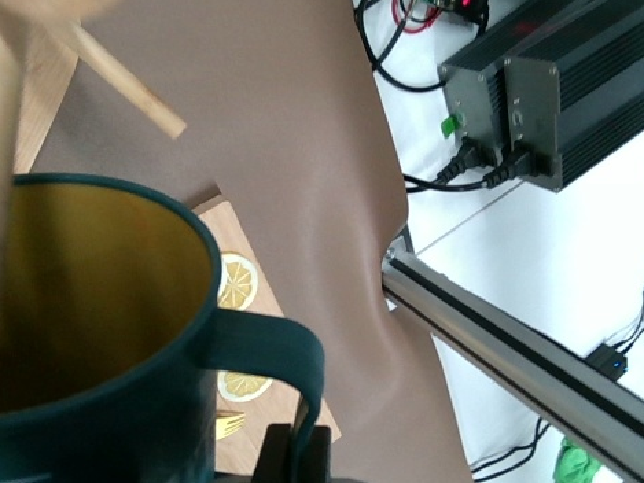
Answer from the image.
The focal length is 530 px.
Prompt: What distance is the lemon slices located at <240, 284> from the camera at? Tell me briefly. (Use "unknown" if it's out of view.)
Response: The camera is 44.0 cm from the lemon slices located at <240, 284>.

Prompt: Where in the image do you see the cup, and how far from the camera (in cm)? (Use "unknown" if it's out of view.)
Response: <67, 408>, 9.1 cm

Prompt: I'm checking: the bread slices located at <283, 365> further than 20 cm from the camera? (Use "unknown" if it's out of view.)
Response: unknown

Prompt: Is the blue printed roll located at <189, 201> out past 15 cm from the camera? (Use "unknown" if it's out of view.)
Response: unknown

